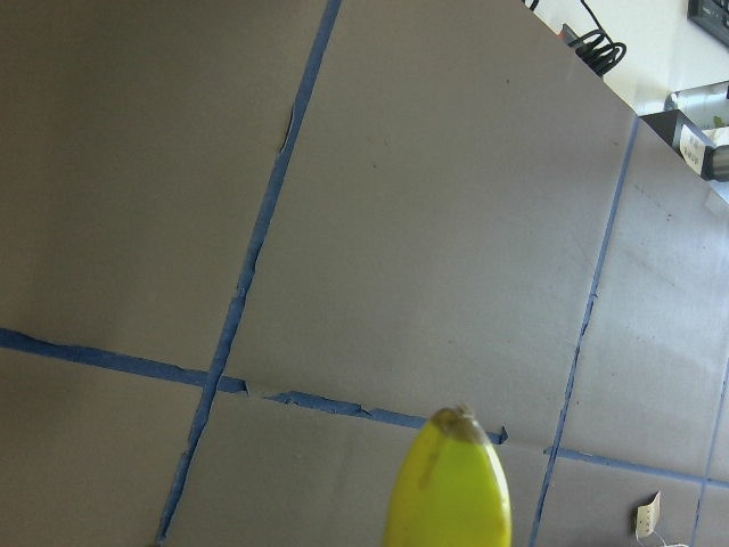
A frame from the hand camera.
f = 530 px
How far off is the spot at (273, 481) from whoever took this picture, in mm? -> 380
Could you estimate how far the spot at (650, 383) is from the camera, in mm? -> 682
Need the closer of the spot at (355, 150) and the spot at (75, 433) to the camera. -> spot at (75, 433)
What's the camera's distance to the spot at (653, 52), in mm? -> 817
